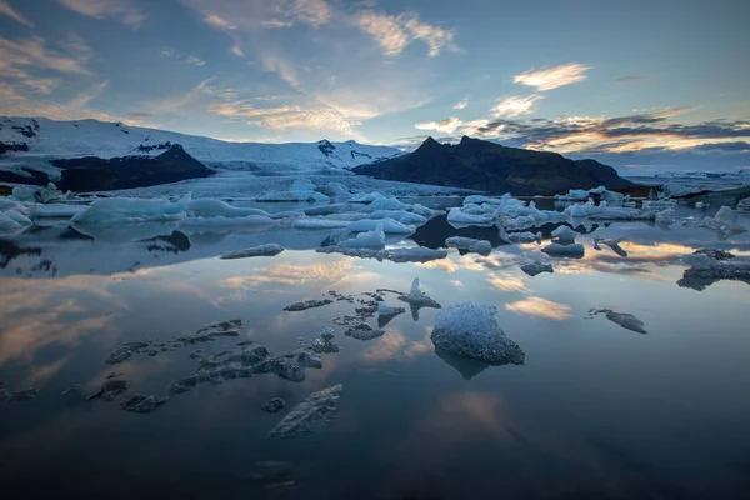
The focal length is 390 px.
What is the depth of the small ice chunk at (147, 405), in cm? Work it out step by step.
Edge pixels: (122, 402), (163, 405)
Actual size ≈ 29.4 cm
Size in the image = sqrt((163 - 122)^2 + (405 - 402)^2) = 41 px
Distance = focal length * actual size / size in the image = 390 * 29.4 / 41 = 279.7 cm
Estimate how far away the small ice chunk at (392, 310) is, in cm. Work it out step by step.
Edge pixels: (376, 307), (405, 311)
Actual size ≈ 36.9 cm
Size in the image = sqrt((405 - 376)^2 + (311 - 307)^2) = 29 px
Distance = focal length * actual size / size in the image = 390 * 36.9 / 29 = 496.2 cm
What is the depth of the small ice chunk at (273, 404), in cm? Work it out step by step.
Edge pixels: (262, 410), (283, 399)
Actual size ≈ 17.5 cm
Size in the image = sqrt((283 - 262)^2 + (410 - 399)^2) = 24 px
Distance = focal length * actual size / size in the image = 390 * 17.5 / 24 = 284.4 cm
